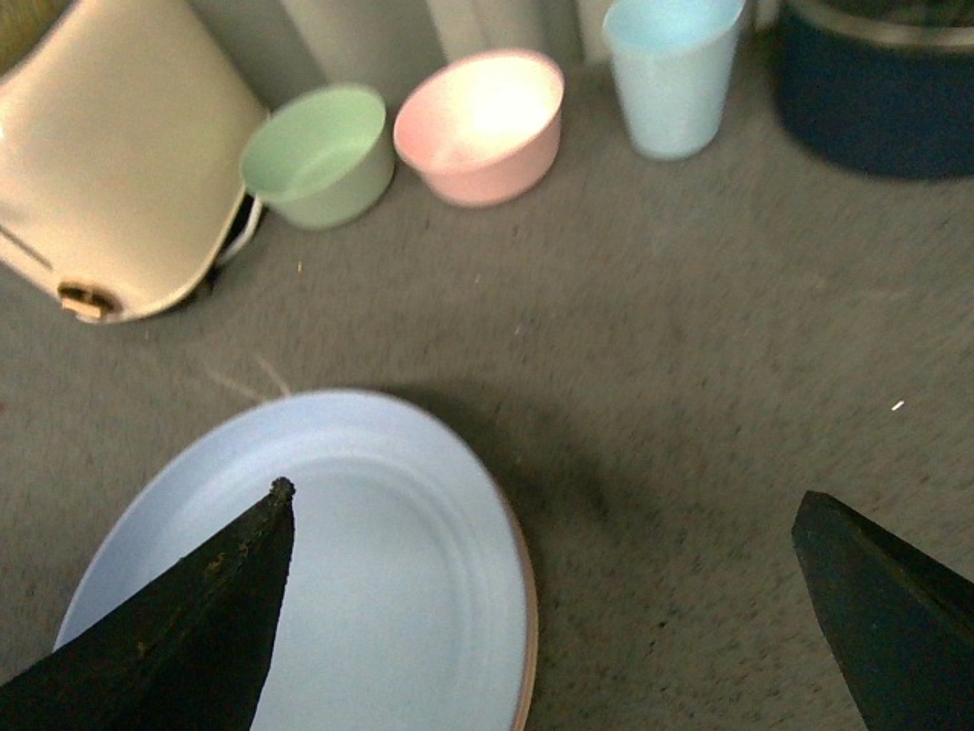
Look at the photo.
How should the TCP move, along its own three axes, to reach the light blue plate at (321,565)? 3.5in left; 6.2in down; 5.2in forward.
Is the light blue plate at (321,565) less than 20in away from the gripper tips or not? Yes.
